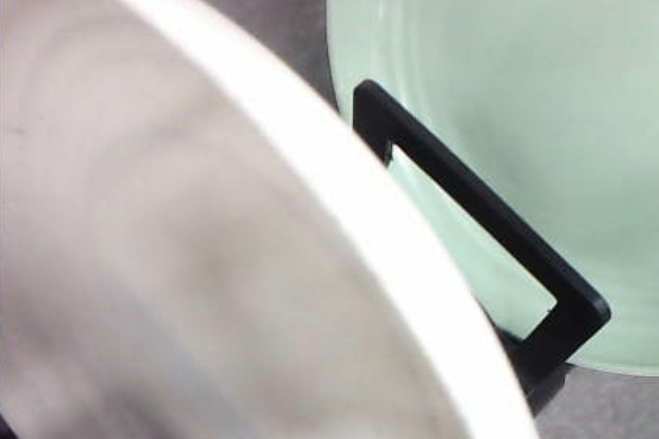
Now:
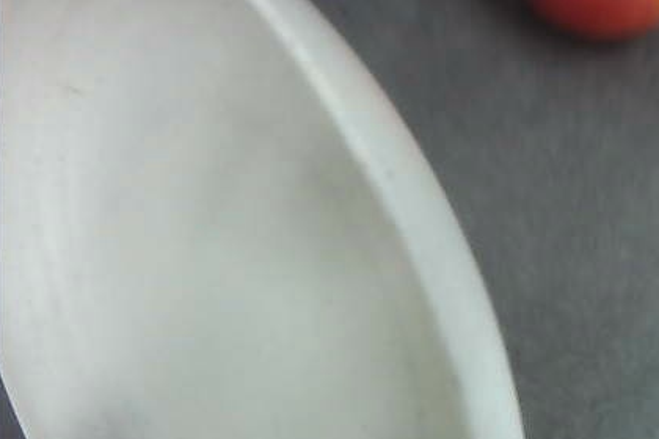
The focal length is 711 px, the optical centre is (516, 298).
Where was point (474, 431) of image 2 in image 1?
moved
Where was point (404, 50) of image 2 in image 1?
out of view
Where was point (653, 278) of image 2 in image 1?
out of view
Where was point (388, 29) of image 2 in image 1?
out of view
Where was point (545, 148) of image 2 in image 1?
out of view
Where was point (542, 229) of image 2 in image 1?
out of view
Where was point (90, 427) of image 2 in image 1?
out of view
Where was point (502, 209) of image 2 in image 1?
out of view
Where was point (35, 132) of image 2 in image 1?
out of view
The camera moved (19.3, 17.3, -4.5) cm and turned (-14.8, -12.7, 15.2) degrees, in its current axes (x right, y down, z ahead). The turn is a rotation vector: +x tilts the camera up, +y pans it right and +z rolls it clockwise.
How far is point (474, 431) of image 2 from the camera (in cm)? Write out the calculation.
Match in image 1: it moved, so can't triangulate
Estimated depth ≈ 9.4 cm
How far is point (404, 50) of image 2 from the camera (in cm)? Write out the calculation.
Match in image 1: out of view, so can't triangulate
Estimated depth ≈ 30.6 cm
